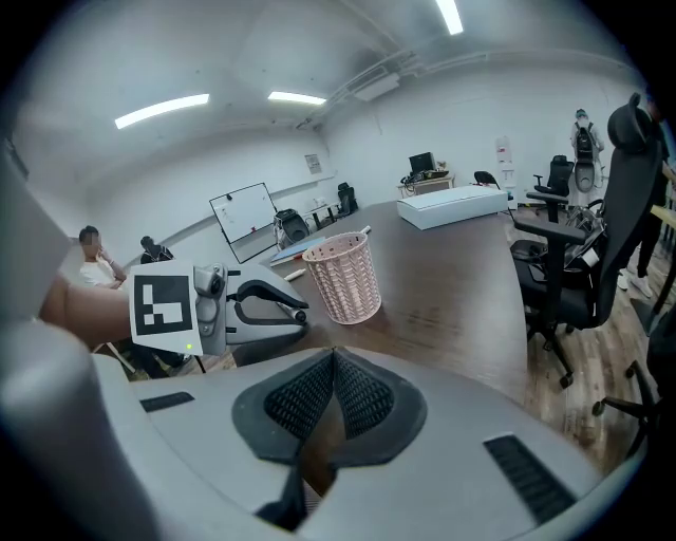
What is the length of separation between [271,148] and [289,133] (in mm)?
779

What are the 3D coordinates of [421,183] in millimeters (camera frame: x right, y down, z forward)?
(1504, -1479, 2405)

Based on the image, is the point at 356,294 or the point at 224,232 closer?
the point at 356,294

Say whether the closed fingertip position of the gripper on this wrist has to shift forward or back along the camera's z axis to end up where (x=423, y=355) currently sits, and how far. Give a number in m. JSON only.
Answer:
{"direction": "forward", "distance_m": 0.027}

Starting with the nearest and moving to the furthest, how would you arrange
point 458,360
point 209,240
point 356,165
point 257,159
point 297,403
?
point 297,403 → point 458,360 → point 209,240 → point 257,159 → point 356,165

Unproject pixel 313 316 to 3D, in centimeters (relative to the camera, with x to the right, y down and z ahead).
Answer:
(-3.6, 7.7, 24.5)

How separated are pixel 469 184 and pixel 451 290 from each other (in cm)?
371.0

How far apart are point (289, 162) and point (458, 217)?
170.18 inches

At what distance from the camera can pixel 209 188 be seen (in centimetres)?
244.3

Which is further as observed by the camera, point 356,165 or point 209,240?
point 356,165

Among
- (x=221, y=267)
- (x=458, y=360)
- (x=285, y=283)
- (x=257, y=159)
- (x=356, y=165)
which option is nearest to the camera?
(x=458, y=360)

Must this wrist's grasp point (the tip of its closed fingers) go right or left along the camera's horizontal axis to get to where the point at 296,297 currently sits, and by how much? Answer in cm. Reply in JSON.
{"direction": "left", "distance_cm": 4.6}

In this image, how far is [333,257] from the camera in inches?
6.38

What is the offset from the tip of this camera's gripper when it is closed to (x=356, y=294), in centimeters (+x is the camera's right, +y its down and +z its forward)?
(3.1, -2.1, 8.0)

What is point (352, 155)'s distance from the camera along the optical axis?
3.815 metres

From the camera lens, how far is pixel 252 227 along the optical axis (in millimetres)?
3027

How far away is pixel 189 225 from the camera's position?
2.281m

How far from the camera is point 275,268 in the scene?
53.5 centimetres

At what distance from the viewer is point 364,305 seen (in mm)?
197

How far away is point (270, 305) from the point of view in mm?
316

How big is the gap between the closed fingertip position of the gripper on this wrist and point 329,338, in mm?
96

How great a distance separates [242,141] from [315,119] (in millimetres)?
2029

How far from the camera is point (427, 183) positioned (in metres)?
2.352

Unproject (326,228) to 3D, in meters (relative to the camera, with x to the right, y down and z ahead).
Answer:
(-0.051, -0.215, 0.864)

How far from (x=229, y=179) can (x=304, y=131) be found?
2619mm

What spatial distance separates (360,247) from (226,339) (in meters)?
0.182
